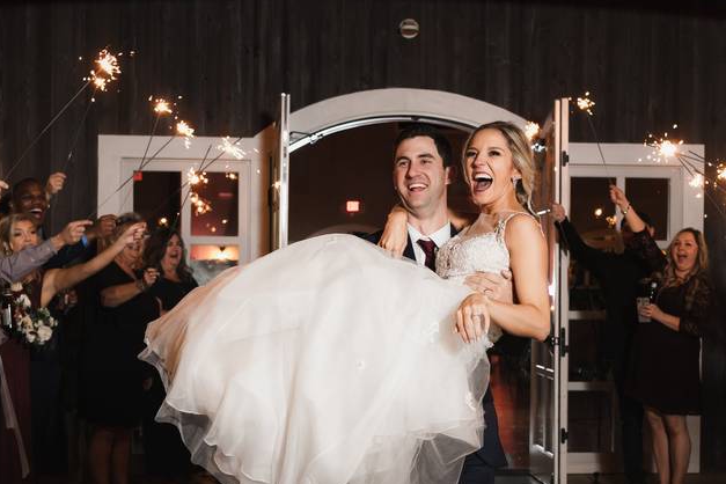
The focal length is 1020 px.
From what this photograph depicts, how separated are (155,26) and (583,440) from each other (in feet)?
14.6

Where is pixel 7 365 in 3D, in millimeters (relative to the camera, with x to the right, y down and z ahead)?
(-1600, 557, 4642)

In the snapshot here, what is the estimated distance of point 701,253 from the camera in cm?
584

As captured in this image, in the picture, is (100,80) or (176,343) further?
(100,80)

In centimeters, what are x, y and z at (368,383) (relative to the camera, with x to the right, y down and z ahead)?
(1, 35, 247)

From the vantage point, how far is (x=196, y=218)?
727 centimetres

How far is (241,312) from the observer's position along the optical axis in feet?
8.49

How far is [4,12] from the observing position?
7.30m

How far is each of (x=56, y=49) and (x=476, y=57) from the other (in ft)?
9.68

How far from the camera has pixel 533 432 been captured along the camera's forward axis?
7.13m

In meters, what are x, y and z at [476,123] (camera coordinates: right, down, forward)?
(0.79, -0.82, 7.12)

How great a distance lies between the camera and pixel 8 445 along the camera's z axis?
14.8 ft

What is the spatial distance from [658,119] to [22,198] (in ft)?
14.6

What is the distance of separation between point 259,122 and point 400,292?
4.86 metres

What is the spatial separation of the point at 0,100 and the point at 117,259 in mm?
2184

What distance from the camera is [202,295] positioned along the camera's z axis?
9.03 ft

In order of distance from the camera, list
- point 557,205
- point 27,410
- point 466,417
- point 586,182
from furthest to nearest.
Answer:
1. point 586,182
2. point 557,205
3. point 27,410
4. point 466,417

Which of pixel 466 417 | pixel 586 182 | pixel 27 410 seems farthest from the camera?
pixel 586 182

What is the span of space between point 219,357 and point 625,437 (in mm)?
4172

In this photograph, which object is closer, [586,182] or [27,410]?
[27,410]

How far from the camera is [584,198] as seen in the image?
742cm

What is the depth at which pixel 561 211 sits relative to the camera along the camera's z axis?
6.17m
